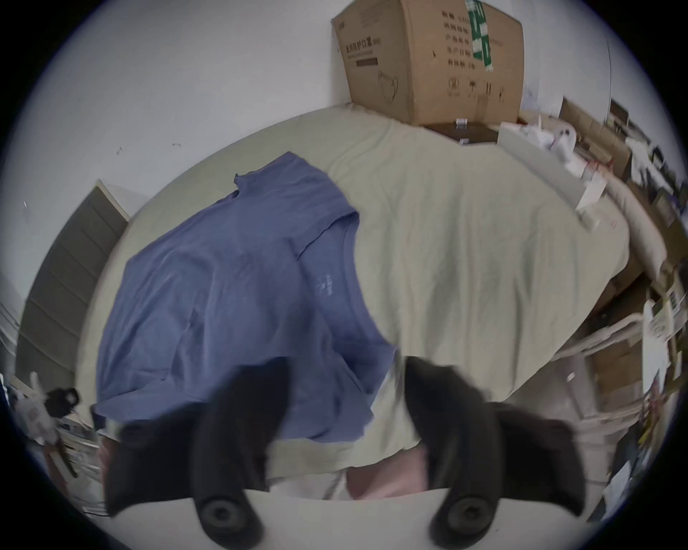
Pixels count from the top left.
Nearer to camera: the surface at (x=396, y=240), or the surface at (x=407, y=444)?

The surface at (x=407, y=444).

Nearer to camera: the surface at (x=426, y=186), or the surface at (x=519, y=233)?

The surface at (x=519, y=233).

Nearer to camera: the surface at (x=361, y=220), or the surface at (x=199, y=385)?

The surface at (x=199, y=385).

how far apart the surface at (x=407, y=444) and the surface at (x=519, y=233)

29.3 centimetres.

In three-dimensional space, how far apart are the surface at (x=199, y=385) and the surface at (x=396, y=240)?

29.7 centimetres.

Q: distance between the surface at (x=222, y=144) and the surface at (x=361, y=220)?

101.2 centimetres.

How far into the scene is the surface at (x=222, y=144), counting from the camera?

77.6 centimetres.

